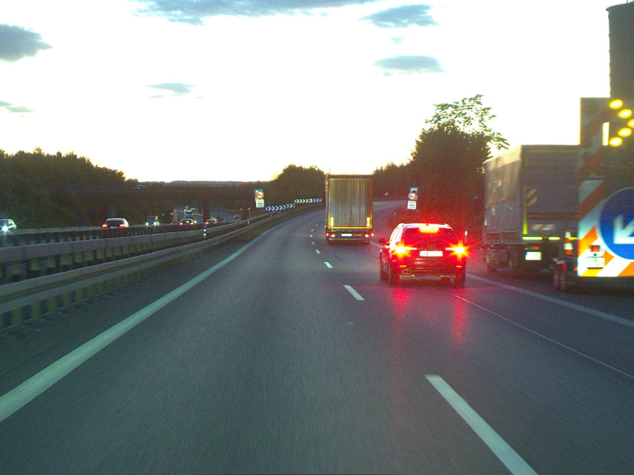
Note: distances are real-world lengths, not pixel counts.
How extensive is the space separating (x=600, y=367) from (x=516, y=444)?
5.22 meters

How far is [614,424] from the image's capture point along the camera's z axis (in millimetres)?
10293

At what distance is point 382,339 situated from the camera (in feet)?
56.2

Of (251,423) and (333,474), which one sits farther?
(251,423)

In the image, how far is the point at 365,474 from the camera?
8.15m

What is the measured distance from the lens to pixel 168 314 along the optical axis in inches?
839

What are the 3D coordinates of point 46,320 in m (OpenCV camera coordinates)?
(-3.86, 1.17, 19.36)

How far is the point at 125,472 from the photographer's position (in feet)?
26.9

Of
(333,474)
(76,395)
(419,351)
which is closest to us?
(333,474)

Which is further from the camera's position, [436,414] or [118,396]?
[118,396]

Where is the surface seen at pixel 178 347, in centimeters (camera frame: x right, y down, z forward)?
(-161, 127, 1576)

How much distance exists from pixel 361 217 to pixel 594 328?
56791mm

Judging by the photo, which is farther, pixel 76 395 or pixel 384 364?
pixel 384 364

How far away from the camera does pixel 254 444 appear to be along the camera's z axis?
9.23 meters

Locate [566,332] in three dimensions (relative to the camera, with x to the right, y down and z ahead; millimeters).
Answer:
(3376, 1274, 18436)

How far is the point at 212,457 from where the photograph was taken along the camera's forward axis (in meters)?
8.68

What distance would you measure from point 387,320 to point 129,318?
3.84m

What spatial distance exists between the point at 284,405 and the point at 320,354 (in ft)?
13.7

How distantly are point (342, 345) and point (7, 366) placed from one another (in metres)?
4.22

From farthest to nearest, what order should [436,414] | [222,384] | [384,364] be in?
1. [384,364]
2. [222,384]
3. [436,414]

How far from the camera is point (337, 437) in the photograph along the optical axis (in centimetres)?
957

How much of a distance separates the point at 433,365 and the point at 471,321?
6180mm

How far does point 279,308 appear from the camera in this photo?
22.8m
